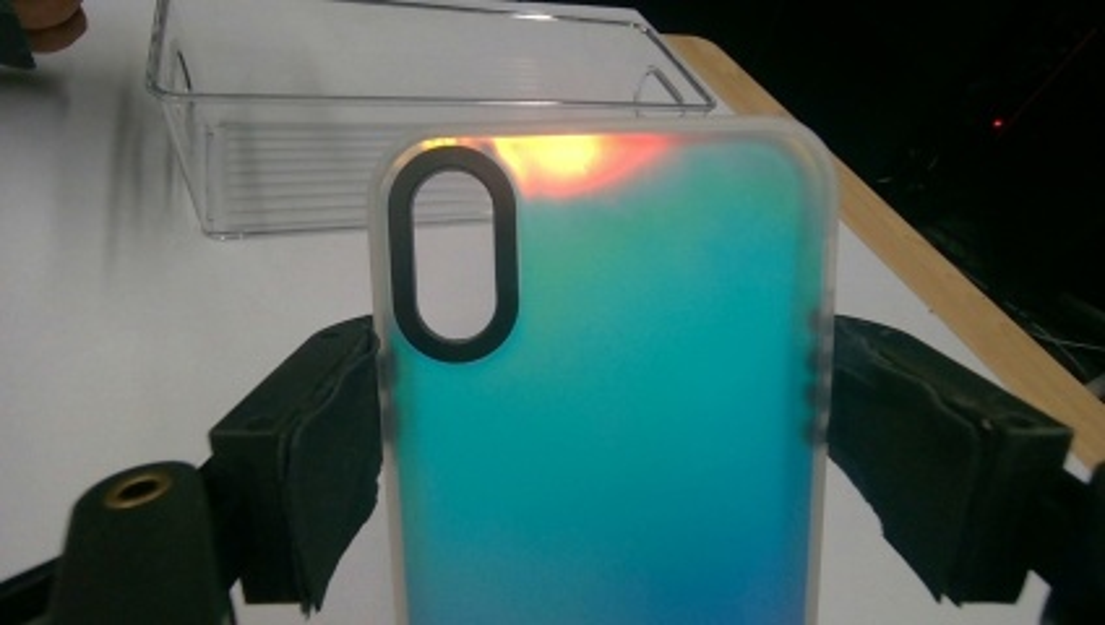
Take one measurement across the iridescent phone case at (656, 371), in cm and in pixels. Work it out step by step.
Physical size: about 6.3 cm
Edge pixels: (381, 371), (824, 371)
Size in pixels = 824 - 381 = 443 px
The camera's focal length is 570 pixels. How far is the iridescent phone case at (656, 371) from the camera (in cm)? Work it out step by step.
Distance from the camera = focal length * physical size / size in pixels = 570 * 6.3 / 443 = 8.1 cm
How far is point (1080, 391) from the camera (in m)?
0.359
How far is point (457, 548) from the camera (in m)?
0.083
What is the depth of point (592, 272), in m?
0.079
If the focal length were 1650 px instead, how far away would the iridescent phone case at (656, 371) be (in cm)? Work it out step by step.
Distance from the camera = focal length * physical size / size in pixels = 1650 * 6.3 / 443 = 23.5 cm
